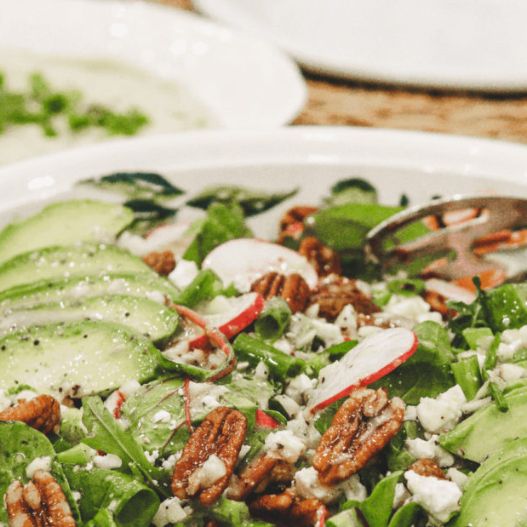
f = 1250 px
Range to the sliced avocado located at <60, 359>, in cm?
45.1 cm
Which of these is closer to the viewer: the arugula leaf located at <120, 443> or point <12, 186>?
the arugula leaf located at <120, 443>
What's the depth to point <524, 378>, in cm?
42.6 cm
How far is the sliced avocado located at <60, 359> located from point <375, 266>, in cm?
15.9 cm
